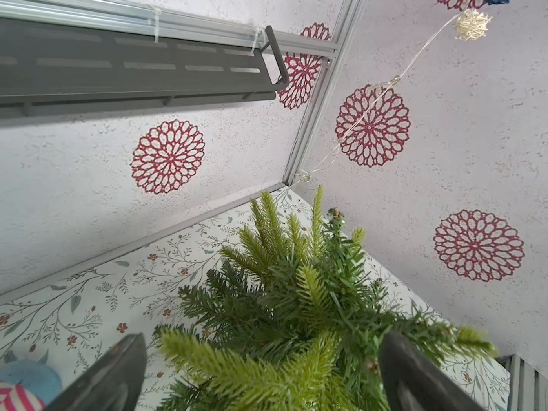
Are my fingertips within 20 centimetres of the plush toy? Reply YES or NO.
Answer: NO
